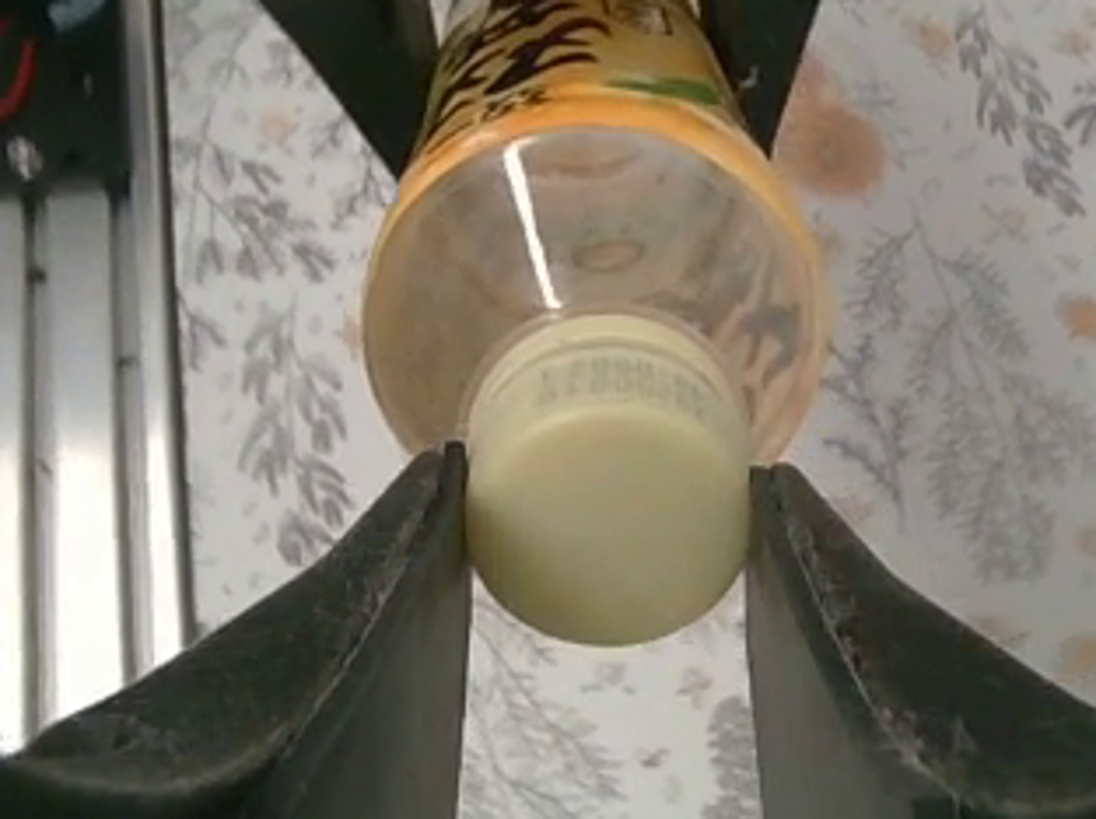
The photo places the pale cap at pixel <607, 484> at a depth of 13.8 cm.
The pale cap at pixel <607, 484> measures 2.8 cm across.
